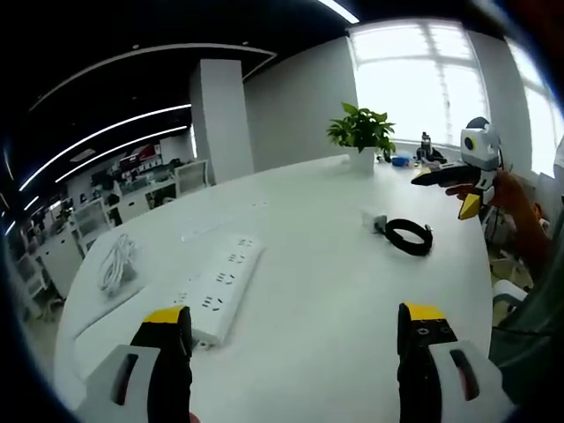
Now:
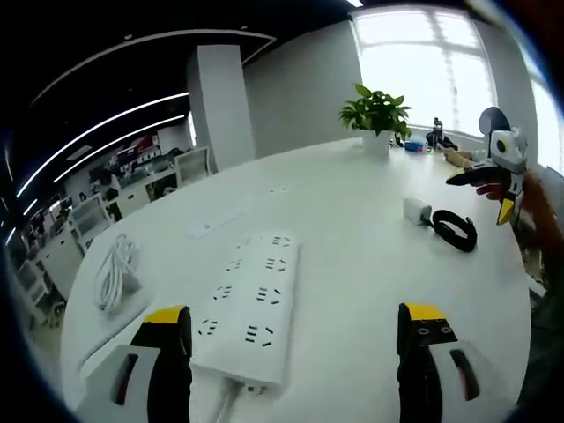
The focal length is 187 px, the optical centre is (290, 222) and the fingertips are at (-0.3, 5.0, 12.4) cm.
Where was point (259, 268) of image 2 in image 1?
[232, 266]
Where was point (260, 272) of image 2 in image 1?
[231, 269]
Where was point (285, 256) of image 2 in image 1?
[249, 256]
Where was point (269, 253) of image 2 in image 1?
[238, 253]
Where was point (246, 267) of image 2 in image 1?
[222, 265]
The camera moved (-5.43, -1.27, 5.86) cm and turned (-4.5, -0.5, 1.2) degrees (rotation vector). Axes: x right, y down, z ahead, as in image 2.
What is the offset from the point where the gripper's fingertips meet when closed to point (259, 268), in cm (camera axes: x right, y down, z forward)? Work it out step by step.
In image 1: (232, 266)
Lens distortion: too large to triangulate
Depth by eye ~ 20.7 cm
Right of the camera ~ -3.5 cm
Down from the camera ~ 5.3 cm
Offset = (right, down, depth) - fingertips = (-3.5, 5.3, 20.7) - (-0.3, 5.0, 12.4) = (-3.2, 0.3, 8.3) cm
Between the fingers? no
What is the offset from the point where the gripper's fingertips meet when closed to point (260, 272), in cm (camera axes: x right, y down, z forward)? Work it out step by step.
In image 1: (231, 269)
Lens distortion: too large to triangulate
Depth by eye ~ 20.1 cm
Right of the camera ~ -3.3 cm
Down from the camera ~ 5.6 cm
Offset = (right, down, depth) - fingertips = (-3.3, 5.6, 20.1) - (-0.3, 5.0, 12.4) = (-3.0, 0.6, 7.7) cm
Between the fingers? no
